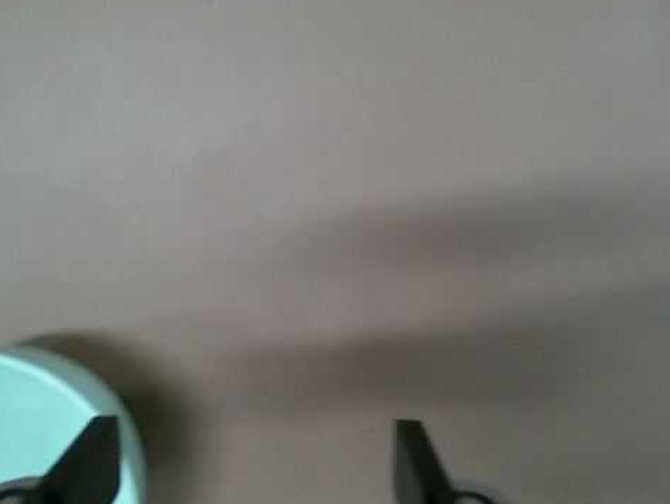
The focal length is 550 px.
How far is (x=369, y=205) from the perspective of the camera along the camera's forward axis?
10.49 inches

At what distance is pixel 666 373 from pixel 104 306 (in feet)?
0.916

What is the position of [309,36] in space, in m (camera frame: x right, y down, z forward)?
(-0.012, -0.101, 0.255)

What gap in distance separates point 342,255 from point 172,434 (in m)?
0.130

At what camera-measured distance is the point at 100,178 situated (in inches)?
10.50

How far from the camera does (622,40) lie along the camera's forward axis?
25.3 cm

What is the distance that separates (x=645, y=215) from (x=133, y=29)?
0.258 m

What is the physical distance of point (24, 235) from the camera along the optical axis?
27.2 cm

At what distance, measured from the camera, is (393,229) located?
0.268 m

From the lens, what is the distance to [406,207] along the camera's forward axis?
0.873 ft

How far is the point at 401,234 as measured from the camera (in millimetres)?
268

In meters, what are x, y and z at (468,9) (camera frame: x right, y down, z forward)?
(0.061, -0.111, 0.252)

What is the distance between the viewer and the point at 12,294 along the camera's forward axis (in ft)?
0.906

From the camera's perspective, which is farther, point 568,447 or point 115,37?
point 568,447

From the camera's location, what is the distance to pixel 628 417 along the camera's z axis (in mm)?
279

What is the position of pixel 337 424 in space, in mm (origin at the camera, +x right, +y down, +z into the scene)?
(1, 88, 283)

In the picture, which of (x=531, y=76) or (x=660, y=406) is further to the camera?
(x=660, y=406)

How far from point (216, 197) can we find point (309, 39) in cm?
8.7

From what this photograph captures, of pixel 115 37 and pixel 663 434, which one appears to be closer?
pixel 115 37

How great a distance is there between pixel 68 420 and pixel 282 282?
5.19 inches

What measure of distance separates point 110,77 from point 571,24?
217 mm
